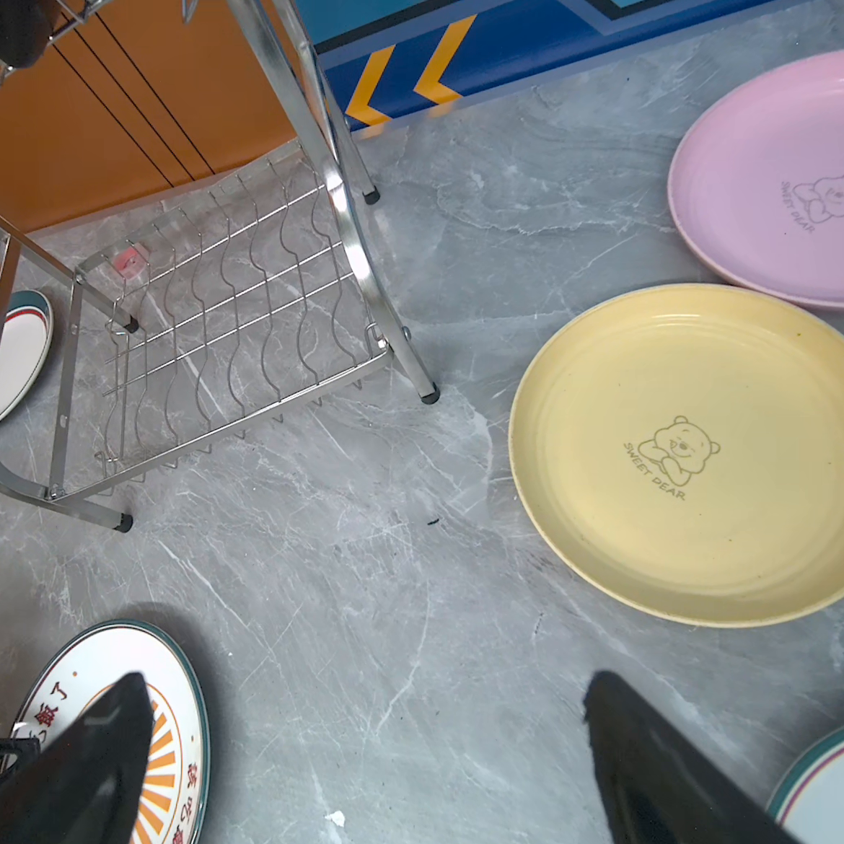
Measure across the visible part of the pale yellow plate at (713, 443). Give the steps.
True size ≈ 19.3 cm
Opposite edges: (671, 618), (752, 292)
Size in the image = √((752 − 671)² + (618 − 292)²) = 336 px
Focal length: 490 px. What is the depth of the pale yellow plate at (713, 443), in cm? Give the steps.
Depth = focal length × true size / size in the image = 490 × 19.3 / 336 = 28.1 cm
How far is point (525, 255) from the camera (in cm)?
40.7
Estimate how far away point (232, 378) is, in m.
0.480
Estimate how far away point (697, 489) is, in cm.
29.5
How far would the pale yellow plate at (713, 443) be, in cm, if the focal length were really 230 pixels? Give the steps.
Depth = focal length × true size / size in the image = 230 × 19.3 / 336 = 13.2 cm
